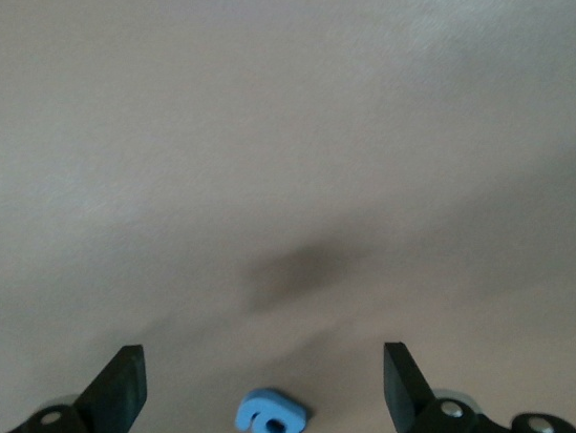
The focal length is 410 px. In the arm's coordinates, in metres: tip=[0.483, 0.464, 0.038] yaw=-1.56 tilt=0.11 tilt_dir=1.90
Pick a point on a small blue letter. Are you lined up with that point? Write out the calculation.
Small blue letter: pixel (276, 419)
Where the gripper would land: (277, 308)
Gap right in the picture ≈ -0.002 m
Gap up in the picture ≈ -0.062 m
Picture right, in the arm's axes = (cos(yaw), sin(yaw)) = (cos(-1.56), sin(-1.56)) = (0.011, -1.000)
Picture up, in the arm's axes = (-sin(yaw), cos(yaw)) = (1.000, 0.011)
Move = gap right * picture right + gap up * picture up = -0.002 * (0.011, -1.000) + (-0.062) * (1.000, 0.011) = (-0.062, 0.001) m
New position = tip + move = (0.483, 0.464) + (-0.062, 0.001) = (0.421, 0.465) m
Distance to move = sqrt((-0.062)^2 + 0.001^2) = 0.062 m
Lined up (within 0.02 m)? 0.062 >= 0.02, so no
